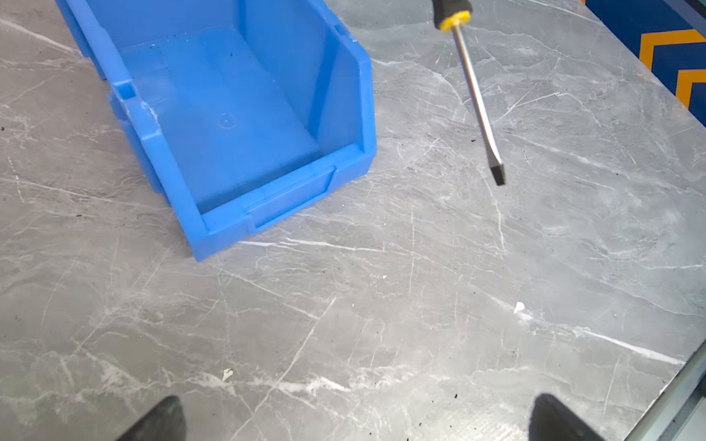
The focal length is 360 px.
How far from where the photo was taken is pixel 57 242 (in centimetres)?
25.7

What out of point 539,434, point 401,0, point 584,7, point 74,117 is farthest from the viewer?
point 584,7

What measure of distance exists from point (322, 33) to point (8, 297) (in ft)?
0.872

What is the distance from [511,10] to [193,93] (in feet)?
1.560

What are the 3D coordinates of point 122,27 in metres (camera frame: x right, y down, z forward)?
(-0.203, -0.159, 0.317)

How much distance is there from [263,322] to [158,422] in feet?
0.606

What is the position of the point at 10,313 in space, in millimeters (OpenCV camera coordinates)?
(-216, 55, 234)

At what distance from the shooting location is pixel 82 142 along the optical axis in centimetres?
29.1

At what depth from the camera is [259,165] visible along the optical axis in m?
0.317

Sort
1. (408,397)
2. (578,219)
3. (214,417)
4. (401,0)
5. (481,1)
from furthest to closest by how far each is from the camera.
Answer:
(481,1) → (401,0) → (578,219) → (408,397) → (214,417)

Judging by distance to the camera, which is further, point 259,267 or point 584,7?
point 584,7

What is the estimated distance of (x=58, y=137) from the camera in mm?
288

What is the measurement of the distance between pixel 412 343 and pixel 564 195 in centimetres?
24.6

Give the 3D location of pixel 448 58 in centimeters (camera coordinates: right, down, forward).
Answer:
(12.2, -19.3, 44.8)

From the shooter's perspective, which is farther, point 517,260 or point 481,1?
point 481,1

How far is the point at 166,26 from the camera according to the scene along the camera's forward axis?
33.9 centimetres

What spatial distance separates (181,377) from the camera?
0.239 m

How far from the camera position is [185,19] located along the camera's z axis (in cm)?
34.7

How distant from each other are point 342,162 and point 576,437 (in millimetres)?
219

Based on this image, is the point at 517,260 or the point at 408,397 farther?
the point at 517,260

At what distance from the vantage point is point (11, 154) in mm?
275

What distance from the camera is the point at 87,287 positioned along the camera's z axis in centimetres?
24.9

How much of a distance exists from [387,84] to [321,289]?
23.6cm
